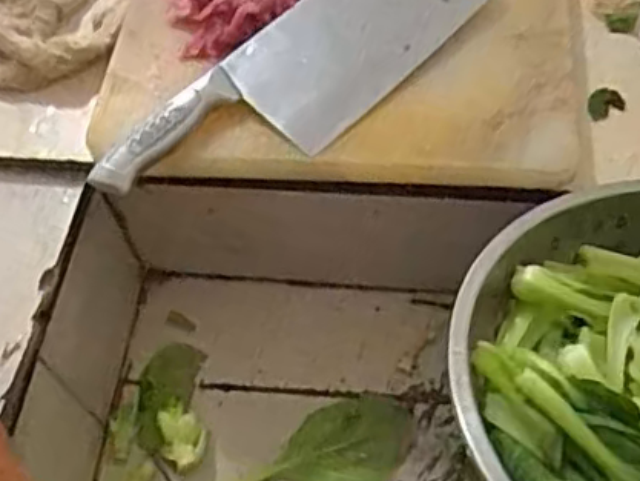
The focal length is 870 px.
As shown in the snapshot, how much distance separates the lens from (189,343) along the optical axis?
0.646 metres

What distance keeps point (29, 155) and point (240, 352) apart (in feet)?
0.653

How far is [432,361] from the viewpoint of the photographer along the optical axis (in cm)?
61.4

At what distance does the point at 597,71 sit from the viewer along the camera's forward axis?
23.24 inches

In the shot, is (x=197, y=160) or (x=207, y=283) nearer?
(x=197, y=160)

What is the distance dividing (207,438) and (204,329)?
88mm

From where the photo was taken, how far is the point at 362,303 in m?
0.644

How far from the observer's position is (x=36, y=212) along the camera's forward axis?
56.7cm

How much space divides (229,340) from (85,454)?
12.4 cm

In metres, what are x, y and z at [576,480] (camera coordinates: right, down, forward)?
(0.120, 0.112, 0.402)

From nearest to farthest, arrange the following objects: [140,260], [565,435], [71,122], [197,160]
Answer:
[565,435] < [197,160] < [71,122] < [140,260]

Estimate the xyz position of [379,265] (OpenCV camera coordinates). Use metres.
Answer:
(0.043, 0.018, 0.626)

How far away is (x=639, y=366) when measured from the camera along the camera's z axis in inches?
16.58

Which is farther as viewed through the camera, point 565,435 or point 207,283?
point 207,283

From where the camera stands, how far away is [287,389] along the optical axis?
0.619m

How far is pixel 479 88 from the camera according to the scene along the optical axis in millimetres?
547

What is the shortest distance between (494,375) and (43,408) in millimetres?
281

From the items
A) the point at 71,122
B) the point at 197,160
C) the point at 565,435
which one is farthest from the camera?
the point at 71,122

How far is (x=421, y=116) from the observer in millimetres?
539

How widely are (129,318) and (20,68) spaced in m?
0.194

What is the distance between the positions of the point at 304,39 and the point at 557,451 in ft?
0.992

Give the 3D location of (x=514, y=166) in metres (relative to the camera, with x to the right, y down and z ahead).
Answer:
(0.118, -0.045, 0.518)

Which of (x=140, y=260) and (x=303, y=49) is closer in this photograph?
(x=303, y=49)
